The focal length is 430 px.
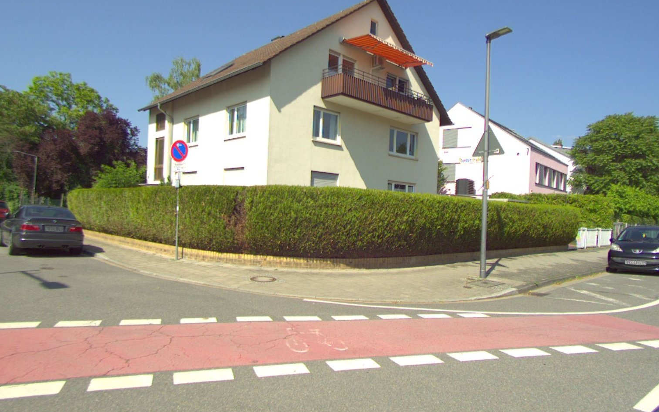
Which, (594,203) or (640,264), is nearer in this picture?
(640,264)

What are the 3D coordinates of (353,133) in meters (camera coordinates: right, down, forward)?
(1.11, -3.33, 20.73)

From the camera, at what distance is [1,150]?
3311cm

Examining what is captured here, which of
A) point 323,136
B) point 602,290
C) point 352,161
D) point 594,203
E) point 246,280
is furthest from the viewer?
point 594,203

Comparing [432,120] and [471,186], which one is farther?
[471,186]

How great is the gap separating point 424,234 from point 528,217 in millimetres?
6639

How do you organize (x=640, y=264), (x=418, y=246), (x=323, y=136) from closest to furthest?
(x=418, y=246), (x=640, y=264), (x=323, y=136)

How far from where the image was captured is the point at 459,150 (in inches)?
1474

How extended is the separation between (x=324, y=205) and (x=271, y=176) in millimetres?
7764

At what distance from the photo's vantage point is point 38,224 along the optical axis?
36.5 ft

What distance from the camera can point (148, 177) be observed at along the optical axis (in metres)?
25.4

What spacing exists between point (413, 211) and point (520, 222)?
6559 mm

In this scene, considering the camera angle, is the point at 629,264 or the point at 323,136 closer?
the point at 629,264

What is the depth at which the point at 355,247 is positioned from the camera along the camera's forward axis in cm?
1052

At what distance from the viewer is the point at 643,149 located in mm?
39383

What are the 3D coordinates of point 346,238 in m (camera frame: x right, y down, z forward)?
(0.39, 0.75, 10.32)

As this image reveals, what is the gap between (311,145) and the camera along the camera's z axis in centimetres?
1886

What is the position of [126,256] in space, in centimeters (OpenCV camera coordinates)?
(-570, 137, 1182)

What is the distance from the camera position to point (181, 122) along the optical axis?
2309 centimetres

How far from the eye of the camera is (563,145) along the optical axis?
1859 inches

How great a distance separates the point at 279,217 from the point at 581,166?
44.7m

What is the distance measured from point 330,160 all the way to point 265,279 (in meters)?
11.4

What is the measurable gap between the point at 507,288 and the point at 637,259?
22.2ft
